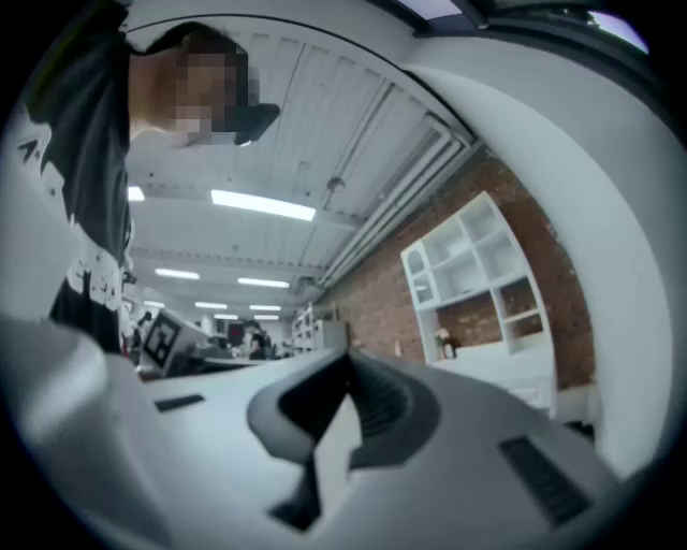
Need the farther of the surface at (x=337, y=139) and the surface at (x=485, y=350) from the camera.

the surface at (x=337, y=139)

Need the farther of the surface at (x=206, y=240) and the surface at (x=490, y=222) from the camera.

the surface at (x=206, y=240)

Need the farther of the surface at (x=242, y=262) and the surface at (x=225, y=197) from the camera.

the surface at (x=242, y=262)

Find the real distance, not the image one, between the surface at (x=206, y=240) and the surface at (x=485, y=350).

4.22 metres

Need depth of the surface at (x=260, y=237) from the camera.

2.66 metres

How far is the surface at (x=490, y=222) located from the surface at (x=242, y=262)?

4.15 metres

